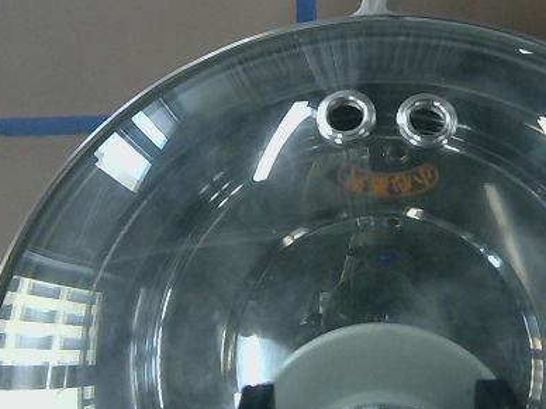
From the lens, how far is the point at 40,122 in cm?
34.5

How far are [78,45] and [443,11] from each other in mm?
187

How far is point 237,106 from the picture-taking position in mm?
229

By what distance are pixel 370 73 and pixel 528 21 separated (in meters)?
0.132

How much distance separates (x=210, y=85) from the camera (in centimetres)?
21.8

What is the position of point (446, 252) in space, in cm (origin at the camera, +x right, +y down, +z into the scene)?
(7.3, 2.0, 26.8)

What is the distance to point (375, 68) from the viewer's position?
0.708 feet

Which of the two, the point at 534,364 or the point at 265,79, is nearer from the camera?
the point at 265,79

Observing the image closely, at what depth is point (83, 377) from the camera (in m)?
0.233

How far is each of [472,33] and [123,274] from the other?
0.488 feet

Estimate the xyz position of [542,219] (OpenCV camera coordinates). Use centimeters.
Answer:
(10.4, 0.6, 24.5)

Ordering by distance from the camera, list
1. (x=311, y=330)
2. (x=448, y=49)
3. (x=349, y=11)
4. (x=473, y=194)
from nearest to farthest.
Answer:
(x=448, y=49) → (x=473, y=194) → (x=311, y=330) → (x=349, y=11)

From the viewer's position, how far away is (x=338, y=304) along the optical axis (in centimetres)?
28.0

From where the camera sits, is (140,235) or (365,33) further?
(140,235)

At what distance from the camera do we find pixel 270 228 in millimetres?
276

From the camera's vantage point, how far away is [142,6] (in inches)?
13.24

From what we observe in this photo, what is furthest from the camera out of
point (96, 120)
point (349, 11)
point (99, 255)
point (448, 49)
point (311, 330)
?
point (96, 120)

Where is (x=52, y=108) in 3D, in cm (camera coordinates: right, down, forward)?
(-11.3, -4.9, 34.4)

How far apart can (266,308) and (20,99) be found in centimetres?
17.4

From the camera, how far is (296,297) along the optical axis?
0.925 ft

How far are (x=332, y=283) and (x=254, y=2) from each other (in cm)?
14.8

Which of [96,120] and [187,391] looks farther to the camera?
[96,120]

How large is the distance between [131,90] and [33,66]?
5.5cm
